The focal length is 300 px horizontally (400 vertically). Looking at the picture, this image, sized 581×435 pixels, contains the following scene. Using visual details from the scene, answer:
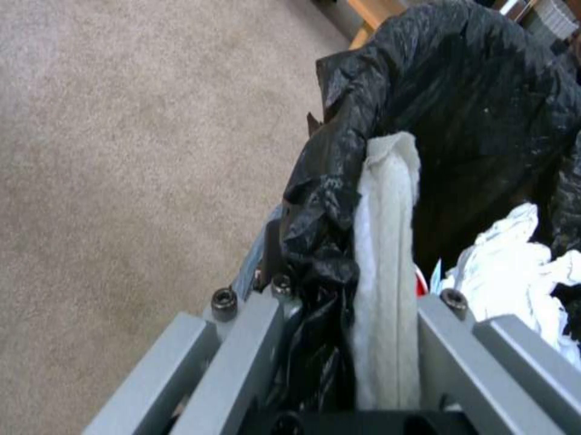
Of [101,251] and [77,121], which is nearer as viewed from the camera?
[101,251]

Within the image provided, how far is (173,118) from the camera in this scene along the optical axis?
22.67 inches

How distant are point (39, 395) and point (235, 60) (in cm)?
61.2

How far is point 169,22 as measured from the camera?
67.7 centimetres

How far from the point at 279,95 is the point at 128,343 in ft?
1.798

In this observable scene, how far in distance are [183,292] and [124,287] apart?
3.15 inches

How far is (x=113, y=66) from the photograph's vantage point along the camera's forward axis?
0.559 meters

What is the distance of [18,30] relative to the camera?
0.499 m

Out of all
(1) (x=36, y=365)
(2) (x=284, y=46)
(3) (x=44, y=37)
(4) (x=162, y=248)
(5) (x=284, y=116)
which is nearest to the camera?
(1) (x=36, y=365)

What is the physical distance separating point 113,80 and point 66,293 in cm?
31.3

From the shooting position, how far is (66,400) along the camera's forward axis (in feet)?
1.129

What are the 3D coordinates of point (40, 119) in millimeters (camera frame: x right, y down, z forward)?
(-384, -112, 457)

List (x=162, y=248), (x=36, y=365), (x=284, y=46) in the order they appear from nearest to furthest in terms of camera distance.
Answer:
(x=36, y=365) → (x=162, y=248) → (x=284, y=46)

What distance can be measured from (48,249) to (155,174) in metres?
0.172

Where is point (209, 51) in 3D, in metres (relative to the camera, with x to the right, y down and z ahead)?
(-0.189, -0.293, 0.703)

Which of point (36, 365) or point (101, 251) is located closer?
point (36, 365)

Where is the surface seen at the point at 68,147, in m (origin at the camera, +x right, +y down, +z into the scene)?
(-0.343, -0.079, 0.458)

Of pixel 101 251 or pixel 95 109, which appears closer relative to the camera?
pixel 101 251

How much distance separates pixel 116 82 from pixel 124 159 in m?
0.135

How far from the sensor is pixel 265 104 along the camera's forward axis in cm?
72.0

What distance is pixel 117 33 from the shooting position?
0.593 m

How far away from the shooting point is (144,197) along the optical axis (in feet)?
1.588

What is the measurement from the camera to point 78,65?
52.5cm
